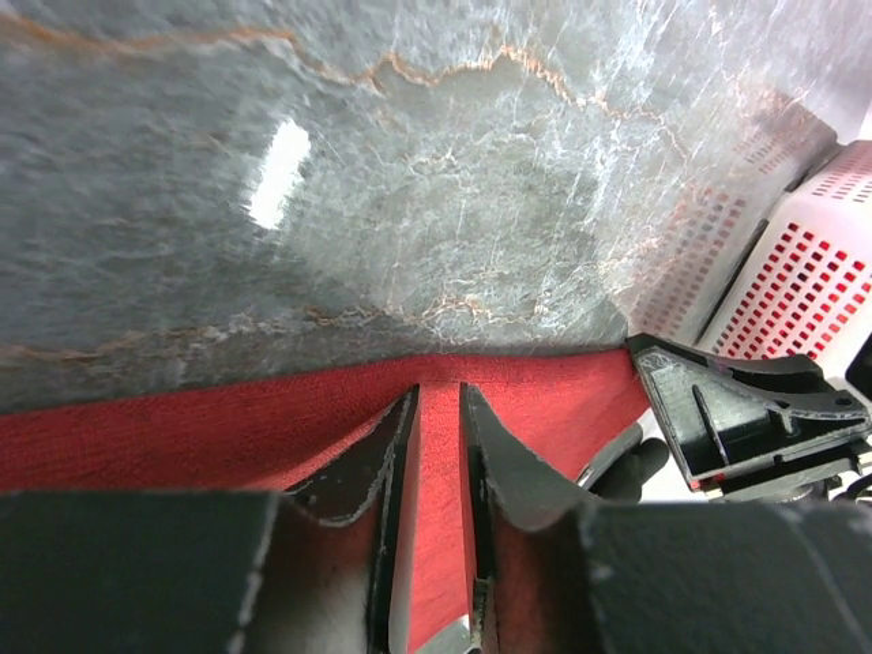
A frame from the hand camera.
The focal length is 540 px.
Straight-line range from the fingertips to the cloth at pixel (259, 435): 5.2 cm.
